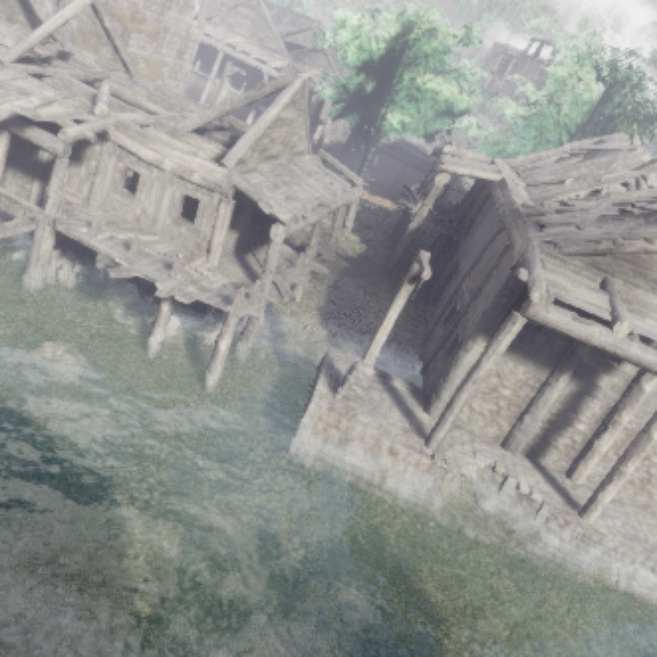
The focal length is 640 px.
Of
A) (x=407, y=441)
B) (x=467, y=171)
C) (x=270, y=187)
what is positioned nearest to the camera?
(x=407, y=441)

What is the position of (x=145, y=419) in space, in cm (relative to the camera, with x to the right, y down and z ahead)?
(-496, 245, 1665)

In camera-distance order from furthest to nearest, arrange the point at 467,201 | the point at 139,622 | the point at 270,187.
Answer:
1. the point at 467,201
2. the point at 270,187
3. the point at 139,622

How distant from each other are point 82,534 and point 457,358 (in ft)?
38.4

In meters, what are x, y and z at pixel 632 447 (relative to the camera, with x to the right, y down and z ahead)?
(7.86, 3.12, 17.68)

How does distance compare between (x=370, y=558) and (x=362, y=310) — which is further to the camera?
(x=362, y=310)

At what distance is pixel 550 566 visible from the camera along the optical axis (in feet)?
59.0

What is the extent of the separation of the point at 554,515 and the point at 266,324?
11.3m

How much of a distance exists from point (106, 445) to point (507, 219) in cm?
1503

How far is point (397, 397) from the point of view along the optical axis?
20199 millimetres

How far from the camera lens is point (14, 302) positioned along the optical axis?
18987 mm

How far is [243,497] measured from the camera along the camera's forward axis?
15.5 m

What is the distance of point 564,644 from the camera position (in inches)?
613

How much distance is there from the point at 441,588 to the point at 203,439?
274 inches

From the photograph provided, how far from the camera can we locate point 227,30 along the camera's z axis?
157 ft

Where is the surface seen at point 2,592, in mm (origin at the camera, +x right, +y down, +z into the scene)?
(-5692, 4599, 10537)

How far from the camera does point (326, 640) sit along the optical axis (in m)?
12.7

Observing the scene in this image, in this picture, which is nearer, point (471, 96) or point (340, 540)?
point (340, 540)

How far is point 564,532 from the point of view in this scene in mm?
17971

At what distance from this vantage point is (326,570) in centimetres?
1447

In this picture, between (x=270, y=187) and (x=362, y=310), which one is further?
(x=362, y=310)

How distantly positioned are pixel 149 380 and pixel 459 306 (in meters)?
10.7

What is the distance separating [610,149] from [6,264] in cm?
2427
